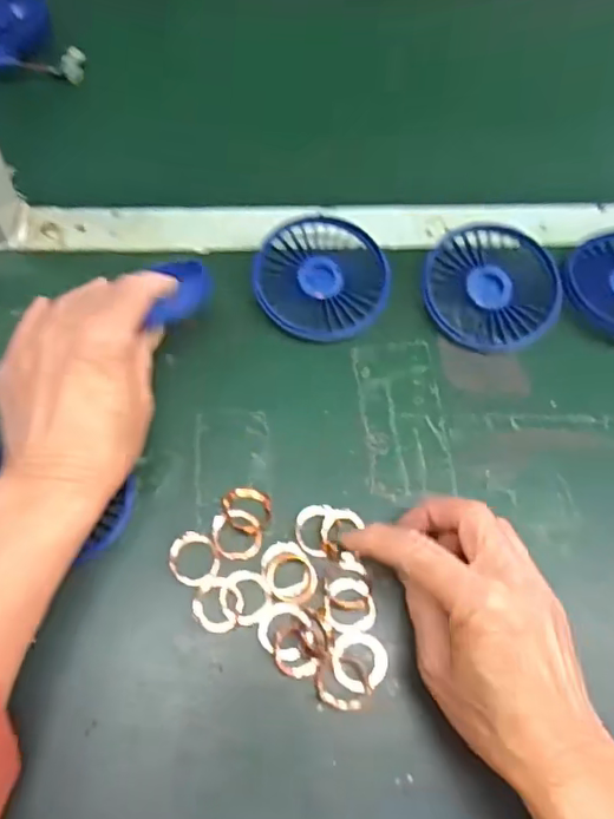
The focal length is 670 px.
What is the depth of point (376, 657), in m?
0.351
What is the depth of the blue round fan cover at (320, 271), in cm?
44.5
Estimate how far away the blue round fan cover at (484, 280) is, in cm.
44.3
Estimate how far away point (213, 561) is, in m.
0.370
